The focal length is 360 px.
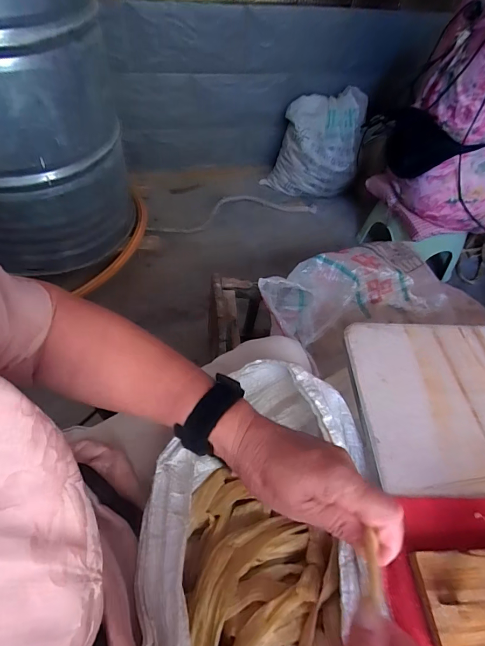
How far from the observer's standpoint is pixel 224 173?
4.989 ft

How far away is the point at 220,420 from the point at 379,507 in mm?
123

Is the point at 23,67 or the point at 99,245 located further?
the point at 99,245

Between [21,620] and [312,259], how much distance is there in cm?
60.4

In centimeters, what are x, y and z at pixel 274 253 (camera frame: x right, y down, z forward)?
(12.2, -26.9, 140.3)

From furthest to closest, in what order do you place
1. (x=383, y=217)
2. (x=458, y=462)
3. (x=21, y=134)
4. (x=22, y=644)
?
(x=383, y=217) → (x=21, y=134) → (x=458, y=462) → (x=22, y=644)

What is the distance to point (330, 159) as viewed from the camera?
1.376 metres

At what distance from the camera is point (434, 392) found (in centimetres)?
40.2

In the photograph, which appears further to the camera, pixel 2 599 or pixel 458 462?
pixel 458 462

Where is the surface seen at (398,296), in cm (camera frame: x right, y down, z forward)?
(28.3, -4.7, 65.6)

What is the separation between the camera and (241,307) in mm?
1102

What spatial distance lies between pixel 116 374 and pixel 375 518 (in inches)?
8.46

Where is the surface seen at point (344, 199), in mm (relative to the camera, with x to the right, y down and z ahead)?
(427, -518, 1521)

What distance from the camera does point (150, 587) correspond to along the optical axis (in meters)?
0.295

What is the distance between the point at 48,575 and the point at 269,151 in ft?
5.505

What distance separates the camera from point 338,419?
391mm

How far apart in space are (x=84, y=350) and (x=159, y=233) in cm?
107.5

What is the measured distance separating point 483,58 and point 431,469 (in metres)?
0.892

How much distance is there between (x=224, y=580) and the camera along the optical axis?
34.6 centimetres

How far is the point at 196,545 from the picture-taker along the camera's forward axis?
1.289ft

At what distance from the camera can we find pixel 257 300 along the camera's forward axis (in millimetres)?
856

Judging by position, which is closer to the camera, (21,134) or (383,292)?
(383,292)

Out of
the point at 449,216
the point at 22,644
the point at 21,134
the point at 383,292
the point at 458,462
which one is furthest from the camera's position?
the point at 449,216
